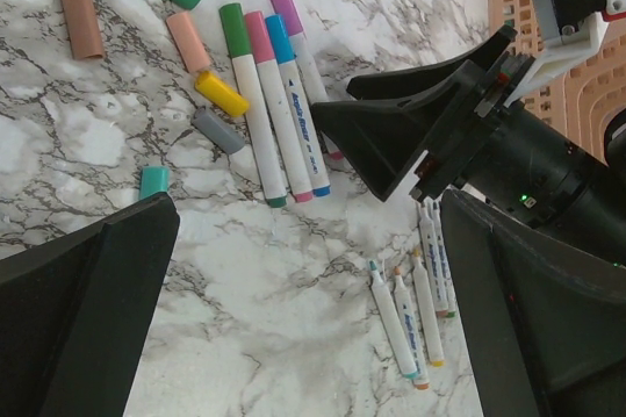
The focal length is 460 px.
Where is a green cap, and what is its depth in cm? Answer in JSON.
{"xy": [230, 13], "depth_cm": 25.9}
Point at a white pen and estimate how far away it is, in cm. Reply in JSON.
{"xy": [380, 292], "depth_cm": 35.0}
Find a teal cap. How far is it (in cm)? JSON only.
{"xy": [156, 175], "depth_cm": 21.6}
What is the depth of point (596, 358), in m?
0.066
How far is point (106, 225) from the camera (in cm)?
10.7
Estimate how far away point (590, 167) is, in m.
0.249
